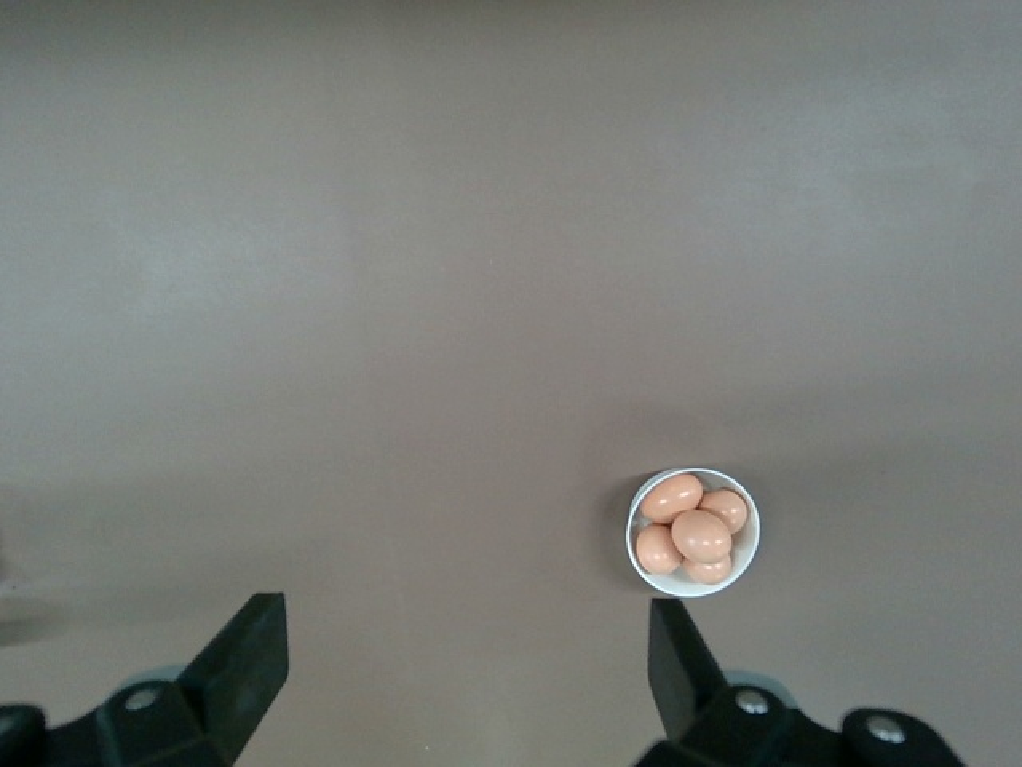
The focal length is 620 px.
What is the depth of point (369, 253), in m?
0.547
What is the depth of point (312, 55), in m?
0.523
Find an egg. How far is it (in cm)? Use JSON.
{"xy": [673, 496], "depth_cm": 54.7}
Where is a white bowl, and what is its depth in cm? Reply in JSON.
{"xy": [676, 584], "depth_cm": 55.3}
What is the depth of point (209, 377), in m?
0.560
